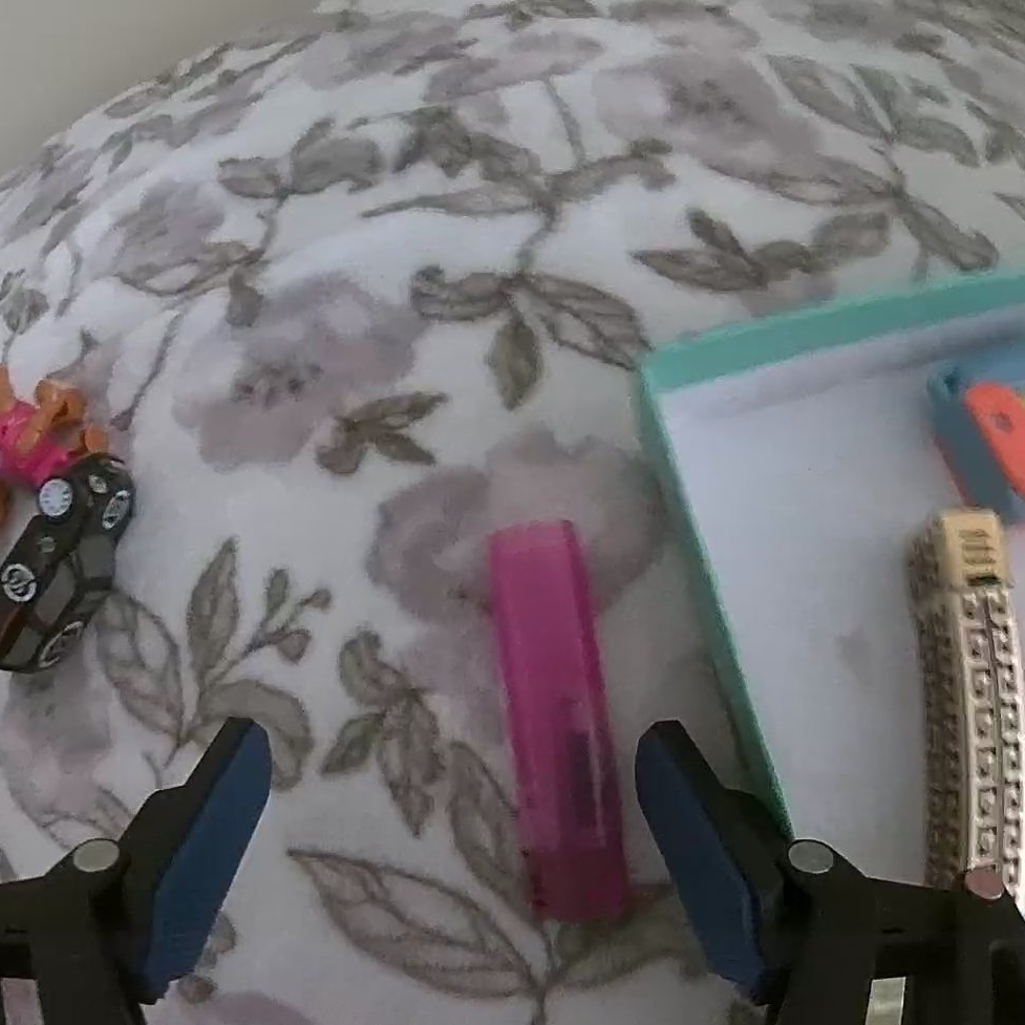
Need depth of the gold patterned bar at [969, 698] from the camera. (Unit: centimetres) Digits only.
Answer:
8
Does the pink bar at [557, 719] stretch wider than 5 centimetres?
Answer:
no
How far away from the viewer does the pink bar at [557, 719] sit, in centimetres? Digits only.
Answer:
12
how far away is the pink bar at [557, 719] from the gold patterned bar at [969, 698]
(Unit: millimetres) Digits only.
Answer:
79
